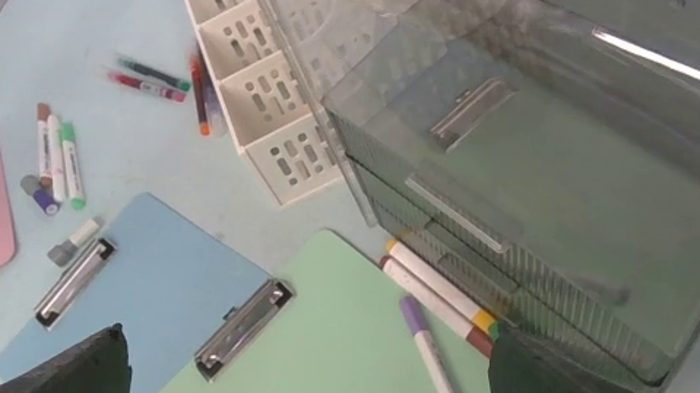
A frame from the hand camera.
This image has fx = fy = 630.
Which side of the image centre is crowded by the blue clipboard at <165, 288>, right or left? Return JSON.
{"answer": "left"}

To move the blue clipboard at <165, 288> toward the frame edge it is already nearest, should the wrist yaw left or right? Return JSON.
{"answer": "right"}

